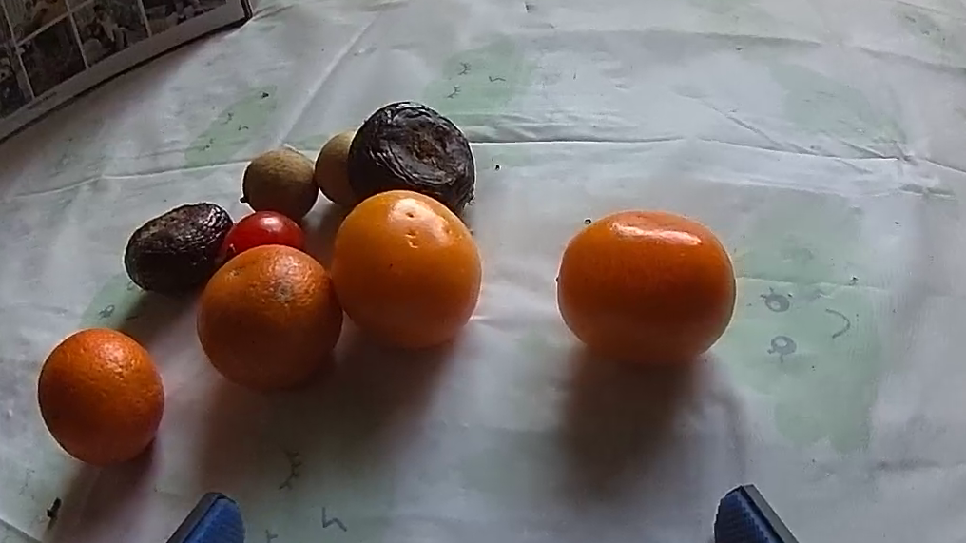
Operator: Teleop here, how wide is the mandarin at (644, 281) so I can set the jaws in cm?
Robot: The mandarin at (644, 281) has a width of 4.1 centimeters.
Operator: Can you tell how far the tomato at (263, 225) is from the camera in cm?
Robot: The tomato at (263, 225) appears at a camera distance of 16.8 centimeters.
